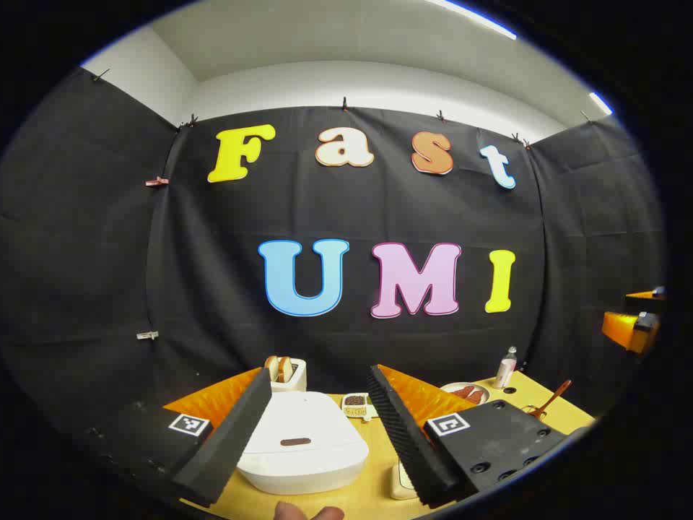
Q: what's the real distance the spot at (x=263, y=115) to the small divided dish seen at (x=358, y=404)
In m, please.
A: ~1.400 m
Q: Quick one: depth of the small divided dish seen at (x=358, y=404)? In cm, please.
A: ~63.7 cm
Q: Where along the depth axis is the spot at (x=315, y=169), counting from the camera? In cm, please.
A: ~83.6 cm
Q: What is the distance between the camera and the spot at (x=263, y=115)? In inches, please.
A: ~32.7 in
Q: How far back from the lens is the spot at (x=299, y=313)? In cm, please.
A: ~78.8 cm
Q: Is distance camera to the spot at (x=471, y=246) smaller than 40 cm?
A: no
